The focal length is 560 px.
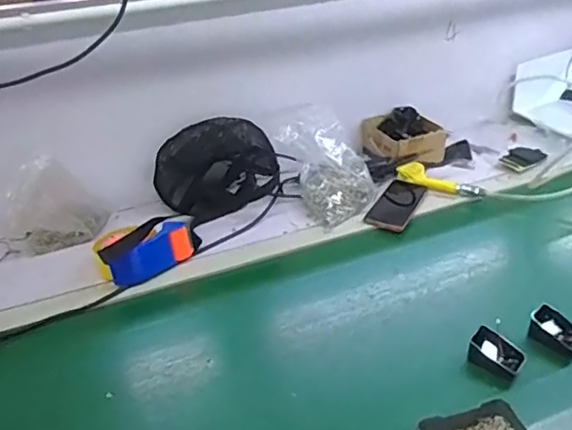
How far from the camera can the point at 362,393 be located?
0.717 metres

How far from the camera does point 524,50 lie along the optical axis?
4.419 feet

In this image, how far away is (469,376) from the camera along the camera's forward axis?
74.0 cm

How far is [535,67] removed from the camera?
138.8cm

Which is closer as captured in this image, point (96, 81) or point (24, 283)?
point (24, 283)

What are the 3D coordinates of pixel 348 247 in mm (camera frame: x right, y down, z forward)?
(112, 58, 1013)

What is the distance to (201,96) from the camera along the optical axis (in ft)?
4.496

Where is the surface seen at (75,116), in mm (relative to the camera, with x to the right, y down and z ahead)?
(-442, -207, 1186)

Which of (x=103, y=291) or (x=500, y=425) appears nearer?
(x=500, y=425)

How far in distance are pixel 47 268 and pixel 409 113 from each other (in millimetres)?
833

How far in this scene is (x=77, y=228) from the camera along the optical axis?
1038 mm

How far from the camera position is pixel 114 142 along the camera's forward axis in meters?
1.307

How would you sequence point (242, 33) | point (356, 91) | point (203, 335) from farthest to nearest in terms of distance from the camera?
point (356, 91), point (242, 33), point (203, 335)

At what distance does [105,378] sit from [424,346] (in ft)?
1.416

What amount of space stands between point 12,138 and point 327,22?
739 mm

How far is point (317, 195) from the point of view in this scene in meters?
1.074

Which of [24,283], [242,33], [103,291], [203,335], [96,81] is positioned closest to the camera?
[203,335]

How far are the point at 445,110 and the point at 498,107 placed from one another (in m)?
0.130

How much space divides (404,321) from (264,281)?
0.237 metres

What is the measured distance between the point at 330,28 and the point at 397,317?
0.786 m

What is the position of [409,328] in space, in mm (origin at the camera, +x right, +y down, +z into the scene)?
(177, 162, 803)

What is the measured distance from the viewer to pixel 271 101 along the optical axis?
147.5 cm

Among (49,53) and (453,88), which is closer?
(49,53)
